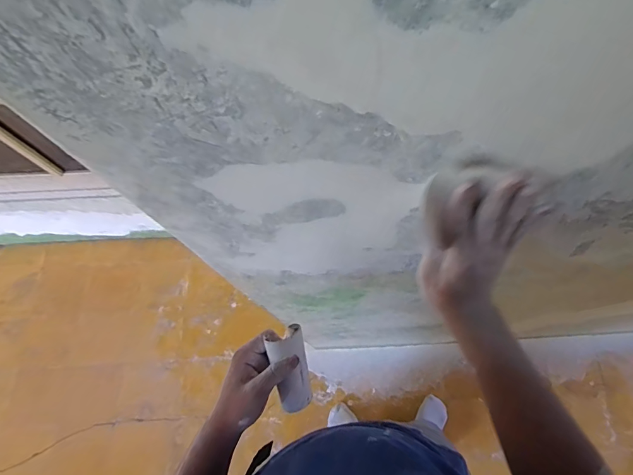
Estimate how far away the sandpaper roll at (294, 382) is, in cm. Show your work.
Edges: (289, 325), (302, 409)
Actual size ≈ 10.6 cm
Size in the image = sqrt((302 - 289)^2 + (409 - 325)^2) = 85 px
Focal length ≈ 380 px
Depth = focal length * actual size / size in the image = 380 * 10.6 / 85 = 47.4 cm
